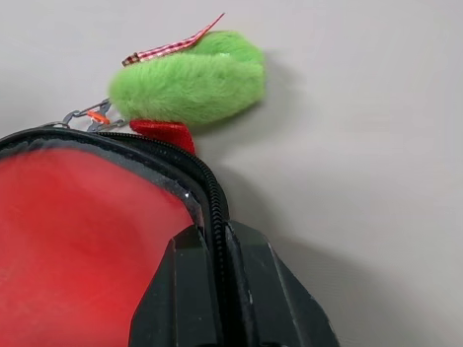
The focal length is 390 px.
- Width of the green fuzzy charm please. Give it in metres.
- Roughly 0.03 m.
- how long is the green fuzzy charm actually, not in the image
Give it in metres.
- Roughly 0.06 m.
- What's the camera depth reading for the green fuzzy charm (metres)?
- Roughly 0.14 m.
